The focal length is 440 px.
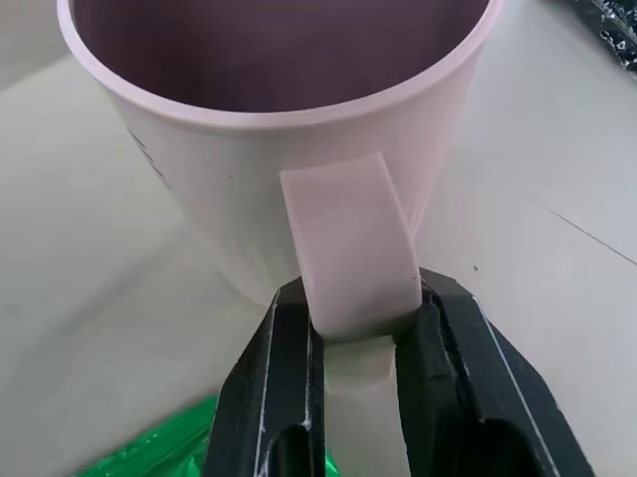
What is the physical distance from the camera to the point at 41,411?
119 millimetres

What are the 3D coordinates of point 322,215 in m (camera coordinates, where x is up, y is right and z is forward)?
(0.003, 0.001, 0.066)

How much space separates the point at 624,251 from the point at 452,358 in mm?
136

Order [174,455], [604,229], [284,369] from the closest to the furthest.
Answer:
1. [284,369]
2. [174,455]
3. [604,229]

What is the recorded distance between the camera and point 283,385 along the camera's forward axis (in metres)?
0.058

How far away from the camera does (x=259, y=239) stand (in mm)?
89

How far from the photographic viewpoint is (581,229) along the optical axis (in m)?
0.164

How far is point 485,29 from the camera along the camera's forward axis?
0.233ft

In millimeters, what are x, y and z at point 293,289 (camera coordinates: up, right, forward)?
(-9, -4, 74)

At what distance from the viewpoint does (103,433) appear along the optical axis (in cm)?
11.7

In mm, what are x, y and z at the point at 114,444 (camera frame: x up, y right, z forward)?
(-55, -55, 116)

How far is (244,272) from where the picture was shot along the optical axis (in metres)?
0.110

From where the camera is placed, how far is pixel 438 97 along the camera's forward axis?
0.069m

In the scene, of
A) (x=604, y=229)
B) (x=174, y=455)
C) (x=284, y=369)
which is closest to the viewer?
(x=284, y=369)

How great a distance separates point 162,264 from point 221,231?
57 millimetres

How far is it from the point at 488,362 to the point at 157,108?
0.059 m

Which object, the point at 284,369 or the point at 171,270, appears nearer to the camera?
the point at 284,369

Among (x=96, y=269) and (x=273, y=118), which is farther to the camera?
(x=96, y=269)

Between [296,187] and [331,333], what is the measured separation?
2.3 cm

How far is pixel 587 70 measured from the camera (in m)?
0.210

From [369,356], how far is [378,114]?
0.042 meters

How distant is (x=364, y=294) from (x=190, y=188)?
38 mm

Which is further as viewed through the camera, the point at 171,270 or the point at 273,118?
the point at 171,270
